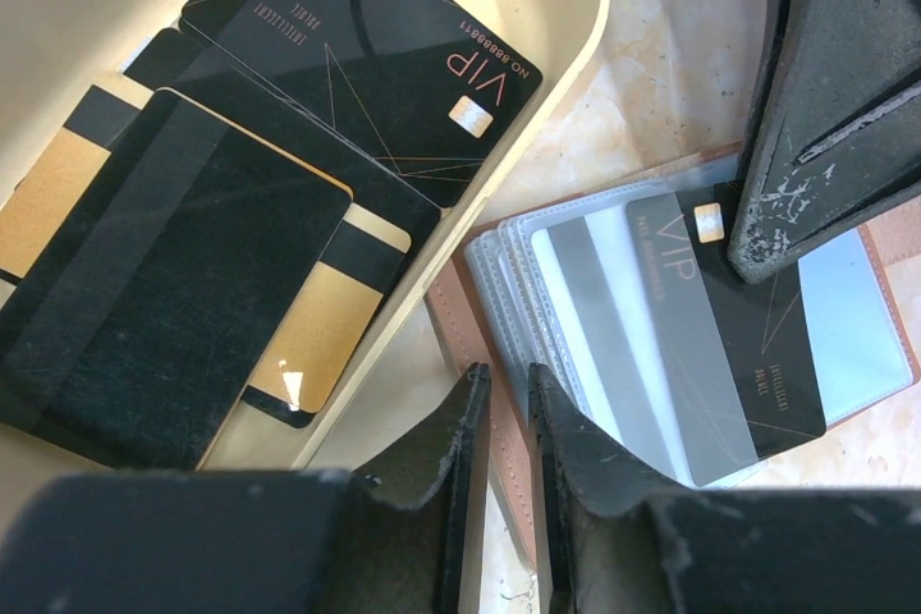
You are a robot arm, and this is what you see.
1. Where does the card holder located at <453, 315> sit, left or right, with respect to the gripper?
Left
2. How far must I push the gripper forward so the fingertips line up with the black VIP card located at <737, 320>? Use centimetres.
2.5 centimetres
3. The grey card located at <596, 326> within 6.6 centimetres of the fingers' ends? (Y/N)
Y
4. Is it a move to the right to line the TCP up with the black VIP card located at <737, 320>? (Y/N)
Y
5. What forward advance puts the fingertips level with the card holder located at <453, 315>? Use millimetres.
21 millimetres
